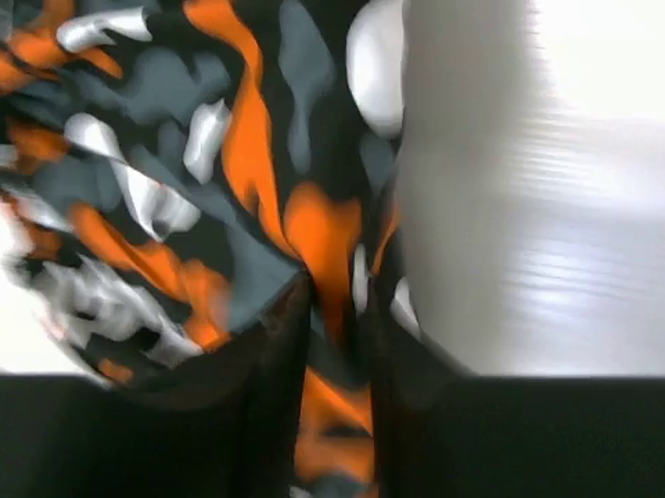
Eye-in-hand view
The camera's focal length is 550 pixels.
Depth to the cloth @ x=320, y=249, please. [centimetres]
I'd say 13.0 centimetres.
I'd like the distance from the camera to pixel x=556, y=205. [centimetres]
The camera is 18.7 centimetres from pixel x=556, y=205.
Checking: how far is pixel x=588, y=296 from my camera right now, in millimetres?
Maybe 192 millimetres.
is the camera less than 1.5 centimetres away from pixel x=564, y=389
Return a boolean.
False
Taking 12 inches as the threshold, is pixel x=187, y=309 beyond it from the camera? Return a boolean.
False
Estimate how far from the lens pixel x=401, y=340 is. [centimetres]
Depth: 9.6 centimetres.
